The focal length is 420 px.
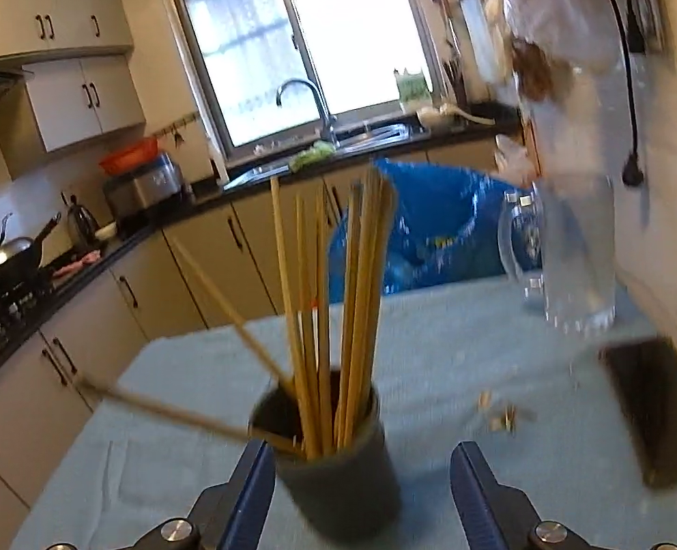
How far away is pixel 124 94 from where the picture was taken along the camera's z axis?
1830 millimetres

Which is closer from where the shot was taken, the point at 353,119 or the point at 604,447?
the point at 604,447

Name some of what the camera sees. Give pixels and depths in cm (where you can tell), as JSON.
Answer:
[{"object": "glass mug", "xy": [574, 265]}, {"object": "dark phone", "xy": [669, 415], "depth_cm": 23.7}]

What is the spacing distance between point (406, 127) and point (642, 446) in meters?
1.561

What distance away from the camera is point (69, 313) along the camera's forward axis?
1110mm

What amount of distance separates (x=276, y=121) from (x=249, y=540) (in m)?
2.164

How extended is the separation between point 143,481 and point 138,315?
1.197m

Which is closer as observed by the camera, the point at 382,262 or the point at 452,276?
the point at 382,262

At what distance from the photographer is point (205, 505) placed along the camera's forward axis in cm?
7.8

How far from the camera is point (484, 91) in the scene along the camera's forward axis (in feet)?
5.299

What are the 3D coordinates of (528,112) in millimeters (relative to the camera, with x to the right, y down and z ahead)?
(551, -507, 1099)

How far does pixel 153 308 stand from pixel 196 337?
3.391 ft

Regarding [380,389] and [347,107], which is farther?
[347,107]

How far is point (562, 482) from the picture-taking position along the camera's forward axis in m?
0.237

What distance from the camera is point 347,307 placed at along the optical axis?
0.803 ft

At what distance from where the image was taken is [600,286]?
0.356m

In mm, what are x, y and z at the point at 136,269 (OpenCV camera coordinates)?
(-759, -44, 1459)

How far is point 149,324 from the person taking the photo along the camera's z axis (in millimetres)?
1474
